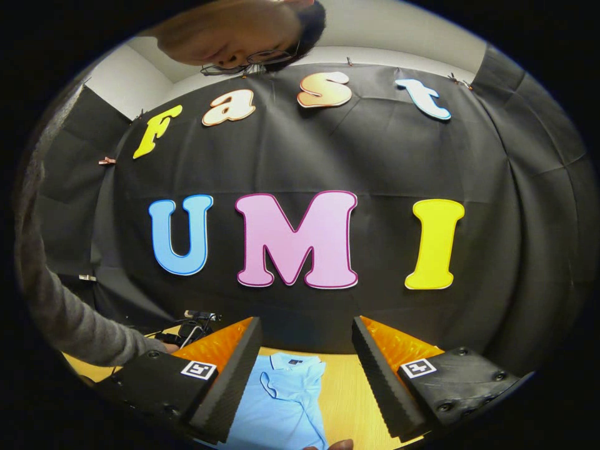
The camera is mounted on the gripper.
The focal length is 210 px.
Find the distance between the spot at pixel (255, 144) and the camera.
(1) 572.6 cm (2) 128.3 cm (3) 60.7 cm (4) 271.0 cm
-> 3
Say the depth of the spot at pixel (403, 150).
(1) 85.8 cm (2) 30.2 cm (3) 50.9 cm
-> 3
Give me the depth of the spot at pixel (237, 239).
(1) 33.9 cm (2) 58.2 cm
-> 2
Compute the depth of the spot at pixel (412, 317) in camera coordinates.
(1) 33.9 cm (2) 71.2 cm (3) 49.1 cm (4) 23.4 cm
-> 3
